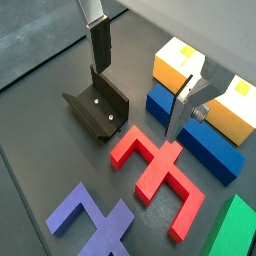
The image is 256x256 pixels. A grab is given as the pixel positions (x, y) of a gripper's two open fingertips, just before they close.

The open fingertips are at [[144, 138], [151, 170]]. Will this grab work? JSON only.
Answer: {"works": false, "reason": "finger_hits_object"}

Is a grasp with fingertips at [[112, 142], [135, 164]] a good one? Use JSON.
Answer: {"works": true}

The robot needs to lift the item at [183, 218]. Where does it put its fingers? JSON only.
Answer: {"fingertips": [[140, 166], [155, 141]]}

